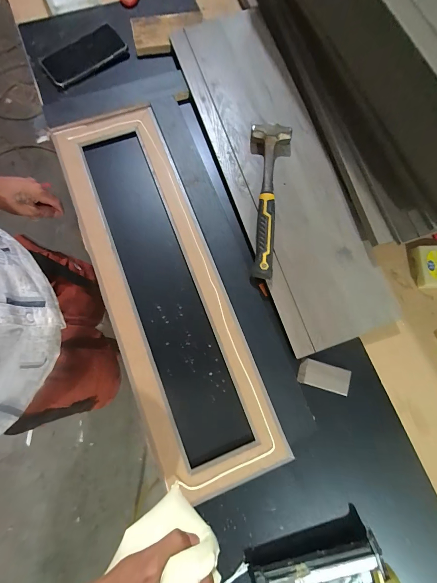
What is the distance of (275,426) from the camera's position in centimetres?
41.5

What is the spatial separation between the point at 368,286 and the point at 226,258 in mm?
248

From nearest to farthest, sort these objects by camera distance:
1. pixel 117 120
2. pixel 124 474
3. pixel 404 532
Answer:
pixel 404 532
pixel 117 120
pixel 124 474

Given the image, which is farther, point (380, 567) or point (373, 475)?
point (373, 475)

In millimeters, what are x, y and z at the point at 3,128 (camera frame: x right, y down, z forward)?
(-1131, -860, 1409)

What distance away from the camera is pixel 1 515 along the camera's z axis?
111.5cm

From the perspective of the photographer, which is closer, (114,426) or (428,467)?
(428,467)

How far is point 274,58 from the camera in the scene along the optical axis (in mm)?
508

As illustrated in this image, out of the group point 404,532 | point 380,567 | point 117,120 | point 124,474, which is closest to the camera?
point 380,567

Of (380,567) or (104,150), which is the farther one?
(104,150)

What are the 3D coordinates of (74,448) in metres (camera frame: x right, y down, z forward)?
(-0.618, 0.674, 1.149)

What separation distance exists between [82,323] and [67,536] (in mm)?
1105

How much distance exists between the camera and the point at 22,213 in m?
0.49

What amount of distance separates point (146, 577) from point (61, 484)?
1203 mm

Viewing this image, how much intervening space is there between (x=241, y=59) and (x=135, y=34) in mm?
218

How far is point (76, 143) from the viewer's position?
49.8 cm

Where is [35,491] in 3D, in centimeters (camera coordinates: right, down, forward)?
(-78.0, 85.3, 113.8)

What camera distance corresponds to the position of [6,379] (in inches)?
13.09

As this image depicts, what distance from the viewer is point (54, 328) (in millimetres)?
393

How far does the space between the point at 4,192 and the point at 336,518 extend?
0.74 m

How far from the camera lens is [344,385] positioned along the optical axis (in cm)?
42.5

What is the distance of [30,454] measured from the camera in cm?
115.3

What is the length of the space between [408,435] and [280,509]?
23.6cm
